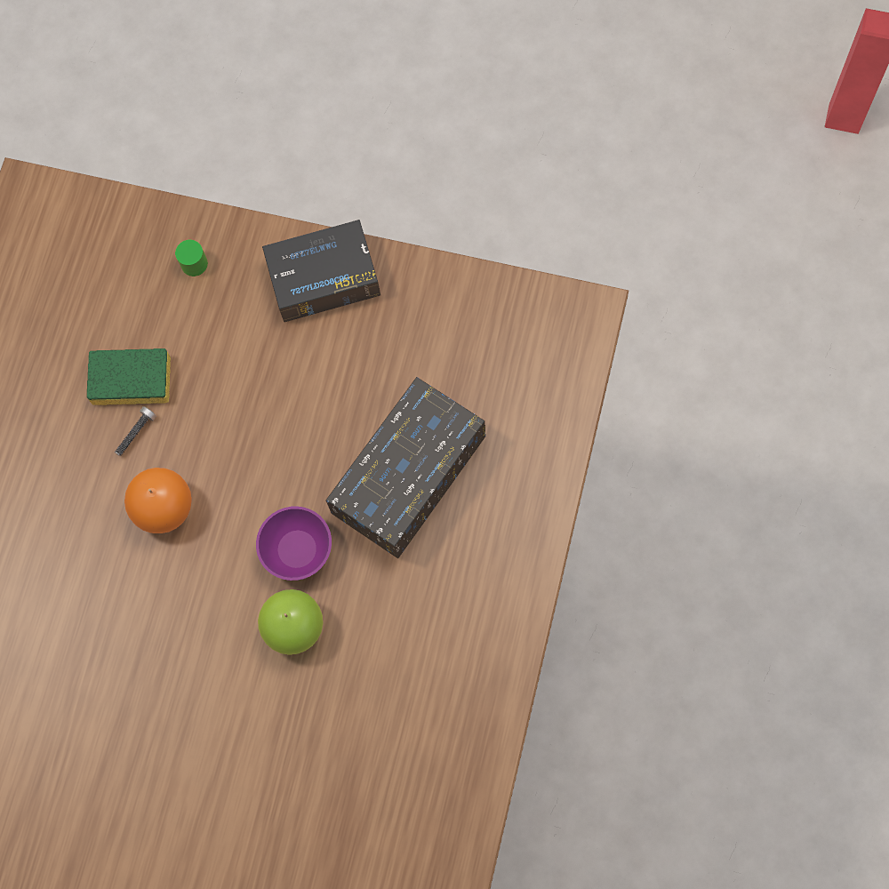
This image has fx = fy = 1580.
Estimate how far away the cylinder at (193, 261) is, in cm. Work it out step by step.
Physical size ≈ 4.2 cm
Opposite edges: (183, 241), (199, 274)
Size in pixels = √((199 - 183)² + (274 - 241)²) = 37 px
Depth = focal length × physical size / size in pixels = 1580 × 4.2 / 37 = 179.4 cm
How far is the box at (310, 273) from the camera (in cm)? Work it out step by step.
Physical size ≈ 11.7 cm
Opposite edges: (273, 284), (370, 257)
Size in pixels = √((370 - 273)² + (284 - 257)²) = 101 px
Depth = focal length × physical size / size in pixels = 1580 × 11.7 / 101 = 183.0 cm
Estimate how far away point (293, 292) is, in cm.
182.8
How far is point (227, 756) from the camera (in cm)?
171.5
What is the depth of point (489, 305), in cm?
186.0
